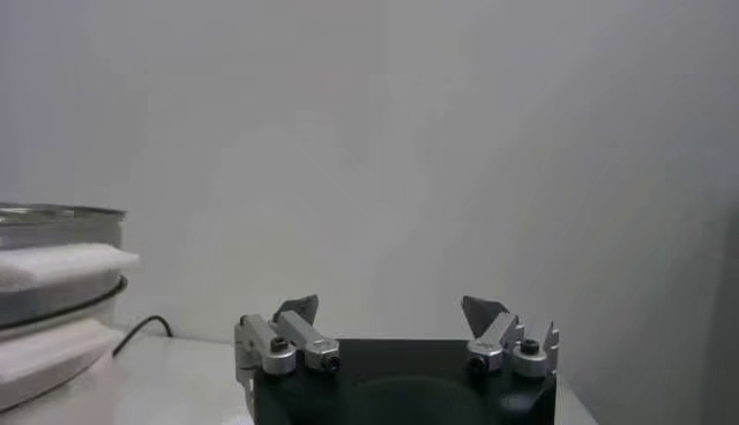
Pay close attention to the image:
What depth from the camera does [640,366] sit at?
0.547 m

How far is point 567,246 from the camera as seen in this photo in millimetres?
553

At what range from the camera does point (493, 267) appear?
0.567 meters

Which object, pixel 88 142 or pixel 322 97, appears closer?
pixel 322 97

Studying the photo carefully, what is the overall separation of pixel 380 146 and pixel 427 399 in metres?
0.485

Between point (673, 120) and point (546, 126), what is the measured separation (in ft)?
0.568

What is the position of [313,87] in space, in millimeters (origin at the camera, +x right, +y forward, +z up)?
(-95, 594, 200)

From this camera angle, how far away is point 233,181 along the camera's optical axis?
2.030ft

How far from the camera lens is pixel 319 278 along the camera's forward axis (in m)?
0.599

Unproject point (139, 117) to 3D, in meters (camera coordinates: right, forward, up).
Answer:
(-0.405, 0.648, 0.167)

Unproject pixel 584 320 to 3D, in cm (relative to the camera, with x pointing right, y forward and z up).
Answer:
(31.1, 55.4, -15.7)

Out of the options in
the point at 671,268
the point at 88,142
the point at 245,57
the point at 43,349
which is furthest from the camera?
the point at 88,142

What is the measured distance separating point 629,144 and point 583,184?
84 mm

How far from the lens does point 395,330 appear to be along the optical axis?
23.10 inches

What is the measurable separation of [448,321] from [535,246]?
6.75 inches

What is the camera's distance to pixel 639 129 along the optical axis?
53.6 cm

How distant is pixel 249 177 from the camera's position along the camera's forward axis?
61.4cm

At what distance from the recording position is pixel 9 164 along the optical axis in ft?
2.265

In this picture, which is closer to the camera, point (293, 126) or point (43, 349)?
point (43, 349)

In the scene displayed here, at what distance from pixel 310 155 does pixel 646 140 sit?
0.494 meters

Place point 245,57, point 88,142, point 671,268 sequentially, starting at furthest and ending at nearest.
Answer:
point 88,142, point 245,57, point 671,268

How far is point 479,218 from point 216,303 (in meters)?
0.445
